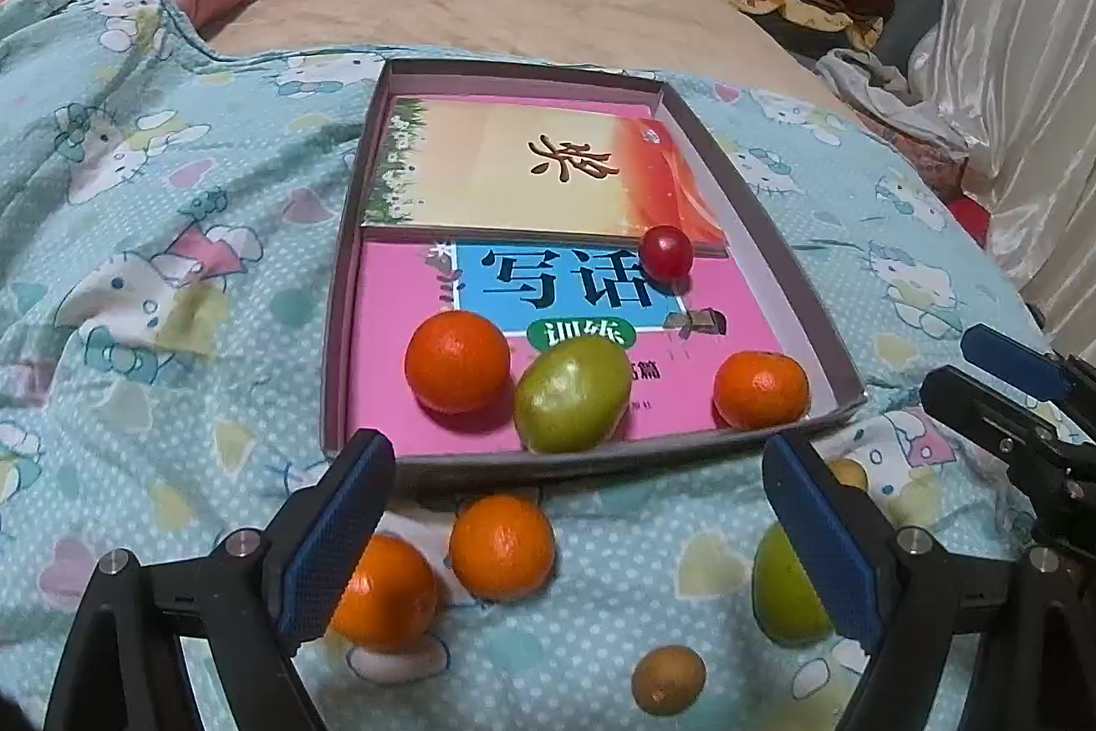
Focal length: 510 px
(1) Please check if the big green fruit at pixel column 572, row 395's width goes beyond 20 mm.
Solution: Yep
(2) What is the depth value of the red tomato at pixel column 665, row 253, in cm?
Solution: 26
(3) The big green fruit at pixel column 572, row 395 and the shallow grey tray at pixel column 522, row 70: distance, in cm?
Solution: 29
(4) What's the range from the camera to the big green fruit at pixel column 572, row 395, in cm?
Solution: 18
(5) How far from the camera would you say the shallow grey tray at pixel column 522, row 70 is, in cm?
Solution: 37
